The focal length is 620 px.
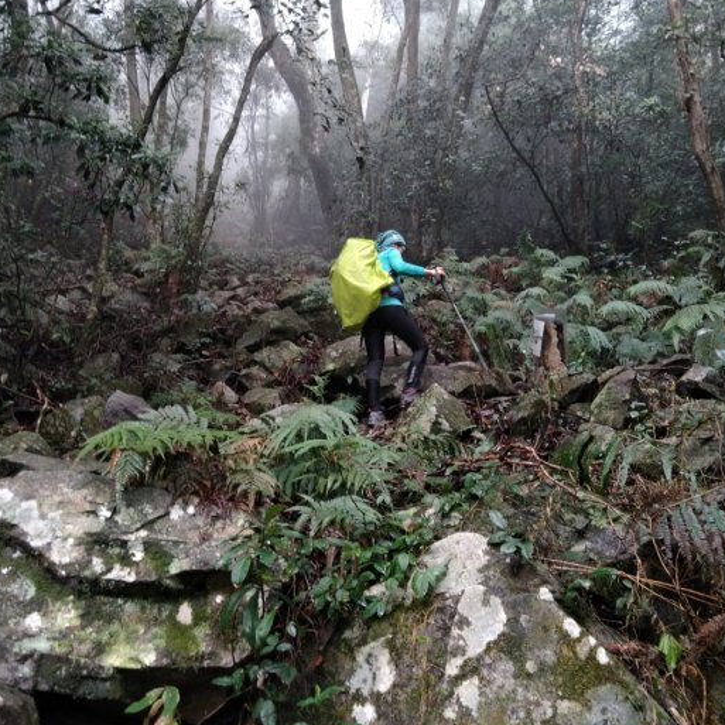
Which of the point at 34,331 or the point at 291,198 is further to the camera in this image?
the point at 291,198

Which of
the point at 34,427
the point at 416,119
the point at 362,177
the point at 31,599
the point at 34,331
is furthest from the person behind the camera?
the point at 416,119

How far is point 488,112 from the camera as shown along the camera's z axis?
14.2 meters

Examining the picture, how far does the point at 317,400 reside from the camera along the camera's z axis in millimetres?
6413

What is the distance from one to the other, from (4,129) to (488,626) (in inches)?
231

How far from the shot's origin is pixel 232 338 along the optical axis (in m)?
8.67

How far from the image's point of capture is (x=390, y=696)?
8.33 ft

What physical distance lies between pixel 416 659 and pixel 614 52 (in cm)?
1523

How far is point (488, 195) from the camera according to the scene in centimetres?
1735

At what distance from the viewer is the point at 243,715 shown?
2.63m

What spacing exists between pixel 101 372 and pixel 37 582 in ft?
14.3

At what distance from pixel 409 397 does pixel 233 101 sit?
28675 mm

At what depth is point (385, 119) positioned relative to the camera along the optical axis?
54.6 ft

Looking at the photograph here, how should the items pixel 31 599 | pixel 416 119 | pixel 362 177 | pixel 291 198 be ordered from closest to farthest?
pixel 31 599 < pixel 362 177 < pixel 416 119 < pixel 291 198

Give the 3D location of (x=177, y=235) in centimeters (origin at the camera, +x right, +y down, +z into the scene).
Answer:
(-308, -211, 1016)

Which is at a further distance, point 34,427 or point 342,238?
point 342,238

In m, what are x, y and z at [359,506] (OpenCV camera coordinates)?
(-0.02, 0.71, 3.07)

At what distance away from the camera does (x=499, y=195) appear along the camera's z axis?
676 inches

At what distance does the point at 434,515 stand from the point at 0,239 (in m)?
7.45

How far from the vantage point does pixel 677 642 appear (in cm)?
261

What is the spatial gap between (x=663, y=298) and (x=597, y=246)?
6045 mm

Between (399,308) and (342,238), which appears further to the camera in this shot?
(342,238)

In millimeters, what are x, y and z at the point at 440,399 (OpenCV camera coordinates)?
(586, 276, 4702)
